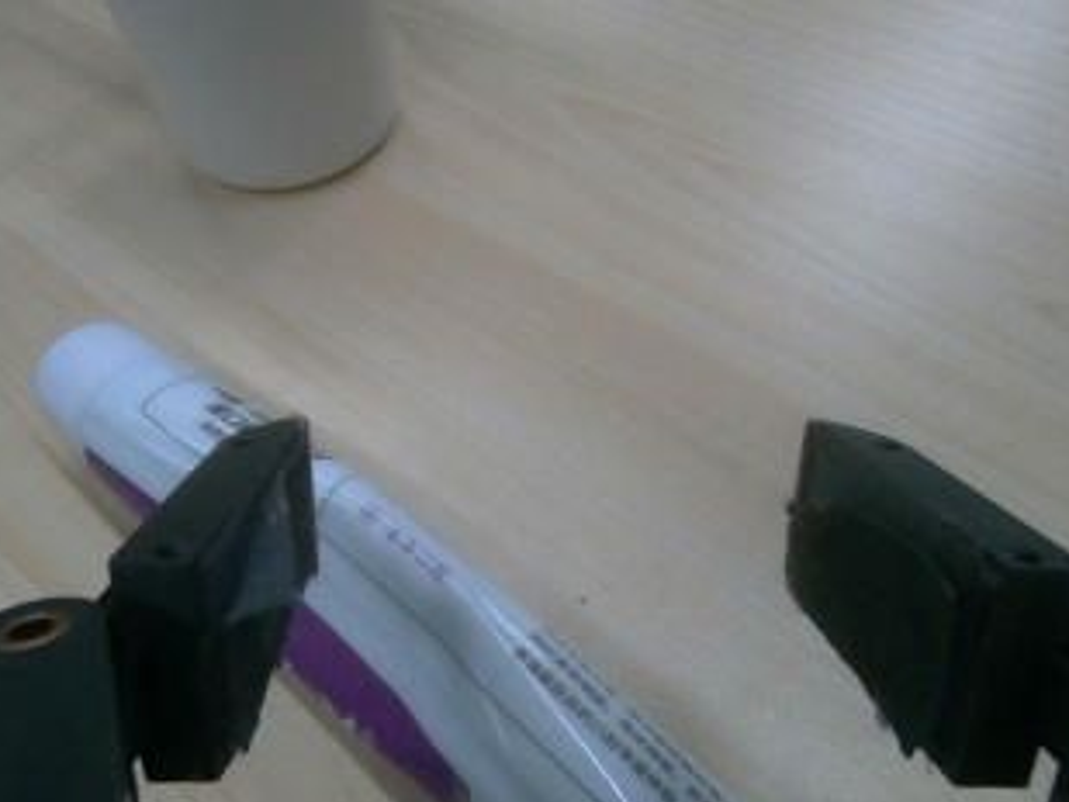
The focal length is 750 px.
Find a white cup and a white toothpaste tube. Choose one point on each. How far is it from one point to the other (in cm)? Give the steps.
White cup: at (268, 70), depth ≈ 19.1 cm
White toothpaste tube: at (472, 700), depth ≈ 11.2 cm
Offset across the image ≈ 14.1 cm
Depth offset = 19.1 - 11.2 = 7.9 cm
Total distance = √(offset across the image² + depth offset²) = √(14.1² + 7.9²) = 16.2 cm
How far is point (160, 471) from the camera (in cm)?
14.1
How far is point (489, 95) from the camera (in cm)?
24.4
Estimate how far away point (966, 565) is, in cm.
6.7
